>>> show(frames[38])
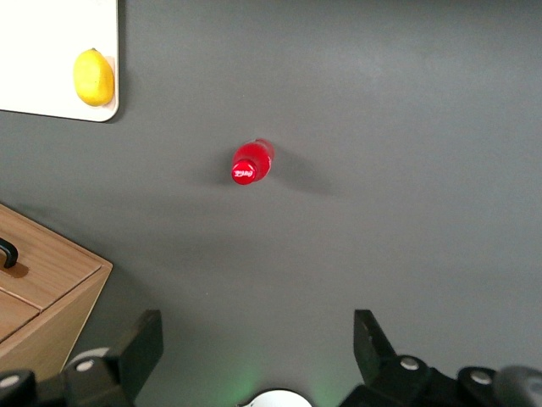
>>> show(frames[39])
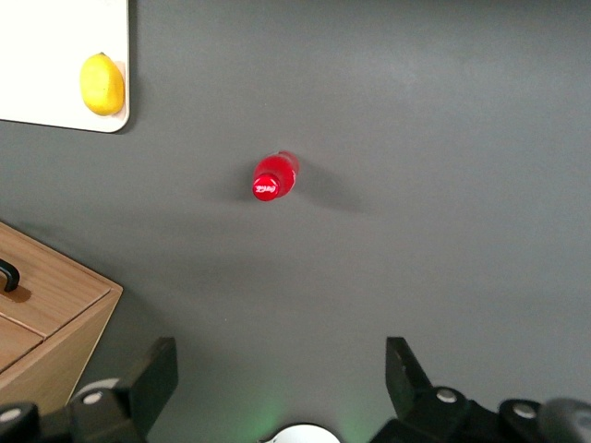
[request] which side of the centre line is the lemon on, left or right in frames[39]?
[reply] left
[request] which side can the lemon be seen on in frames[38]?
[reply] left
